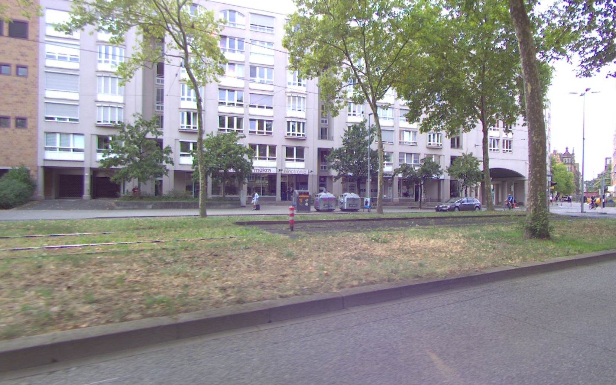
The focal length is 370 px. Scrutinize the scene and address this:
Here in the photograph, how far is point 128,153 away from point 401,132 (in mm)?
30273

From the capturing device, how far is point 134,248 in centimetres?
821

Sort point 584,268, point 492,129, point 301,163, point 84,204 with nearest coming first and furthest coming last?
point 584,268 < point 84,204 < point 301,163 < point 492,129

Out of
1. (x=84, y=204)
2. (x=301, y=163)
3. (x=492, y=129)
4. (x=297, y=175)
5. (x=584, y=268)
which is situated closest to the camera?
(x=584, y=268)

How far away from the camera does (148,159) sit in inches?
1235

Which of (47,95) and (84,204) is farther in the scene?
(47,95)

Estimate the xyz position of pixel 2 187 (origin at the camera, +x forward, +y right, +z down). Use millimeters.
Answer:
(29106, -23360, -340)

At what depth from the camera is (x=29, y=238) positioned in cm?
1025

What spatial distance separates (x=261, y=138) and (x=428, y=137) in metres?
21.7

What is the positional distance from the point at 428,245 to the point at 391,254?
5.63ft

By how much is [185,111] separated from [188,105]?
3.66 ft

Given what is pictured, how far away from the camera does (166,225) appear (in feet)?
45.2

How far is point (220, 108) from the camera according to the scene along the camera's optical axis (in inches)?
1521

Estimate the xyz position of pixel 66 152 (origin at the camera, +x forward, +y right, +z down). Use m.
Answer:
(34.59, -22.12, -3.53)

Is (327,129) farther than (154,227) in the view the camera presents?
Yes

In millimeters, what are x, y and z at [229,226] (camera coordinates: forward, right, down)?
(13097, -2756, 1150)

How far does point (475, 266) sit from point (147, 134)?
36157 mm

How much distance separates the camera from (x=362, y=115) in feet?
142

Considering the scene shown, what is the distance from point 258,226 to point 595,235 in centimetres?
1029

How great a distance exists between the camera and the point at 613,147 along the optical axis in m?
71.9

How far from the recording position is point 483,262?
6700 mm

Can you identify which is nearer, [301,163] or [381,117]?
[301,163]

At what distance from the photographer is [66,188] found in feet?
136
